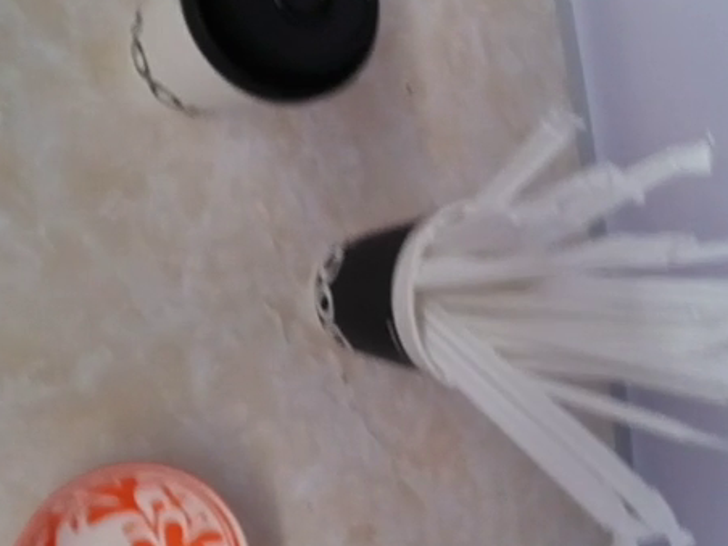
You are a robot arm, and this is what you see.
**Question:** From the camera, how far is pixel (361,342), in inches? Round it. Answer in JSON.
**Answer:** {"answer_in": 16}

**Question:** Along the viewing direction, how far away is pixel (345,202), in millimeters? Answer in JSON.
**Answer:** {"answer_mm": 468}

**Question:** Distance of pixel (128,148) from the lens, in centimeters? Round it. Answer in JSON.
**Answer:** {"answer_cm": 39}

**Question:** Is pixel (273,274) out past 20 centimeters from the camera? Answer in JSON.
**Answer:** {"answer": true}

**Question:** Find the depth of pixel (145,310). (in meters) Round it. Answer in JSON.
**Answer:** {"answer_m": 0.40}

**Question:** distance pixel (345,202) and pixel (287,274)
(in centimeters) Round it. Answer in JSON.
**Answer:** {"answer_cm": 6}

